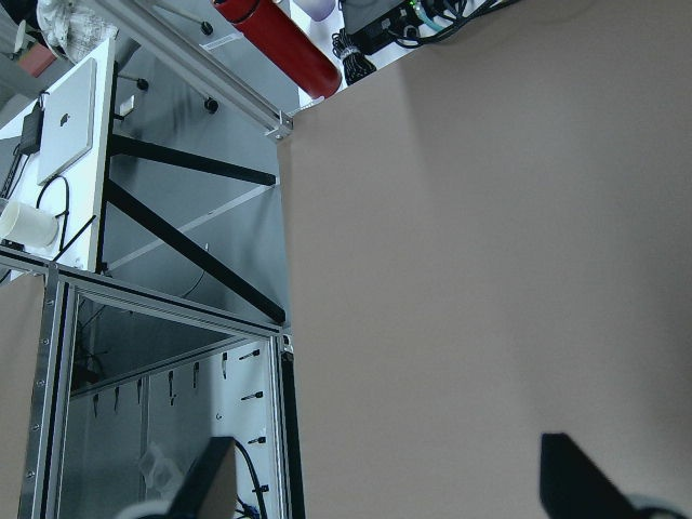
The spot at pixel (546, 450) sits thirteen centimetres from the camera.
In this image, the depth of the spot at pixel (79, 105) is roughly one hundred twenty-four centimetres.
Of the spot at pixel (229, 489) and the spot at pixel (205, 87), the camera is closer to the spot at pixel (229, 489).
Seen from the camera, the spot at pixel (121, 376) lies at a depth of one hundred eighty-nine centimetres.
The spot at pixel (662, 96) is at a depth of forty-six centimetres.
The distance from the camera to the spot at pixel (619, 168) is forty-seven centimetres.
The vector from the spot at pixel (121, 376) to the spot at pixel (229, 489) has a length of one hundred ninety-seven centimetres.
A string stretched from the spot at pixel (205, 87) to the spot at pixel (619, 168) would measure forty-six centimetres.
